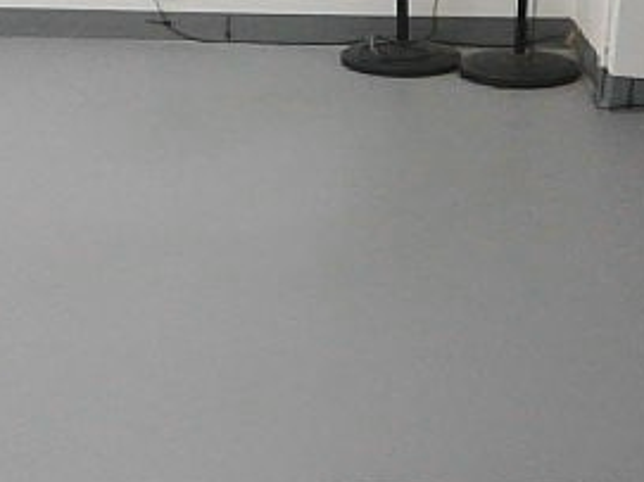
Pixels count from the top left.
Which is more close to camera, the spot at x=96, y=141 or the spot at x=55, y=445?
the spot at x=55, y=445
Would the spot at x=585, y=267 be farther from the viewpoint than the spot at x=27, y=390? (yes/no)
yes
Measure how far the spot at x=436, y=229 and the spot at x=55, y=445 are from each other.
105 cm
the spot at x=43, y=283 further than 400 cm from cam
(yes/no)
no
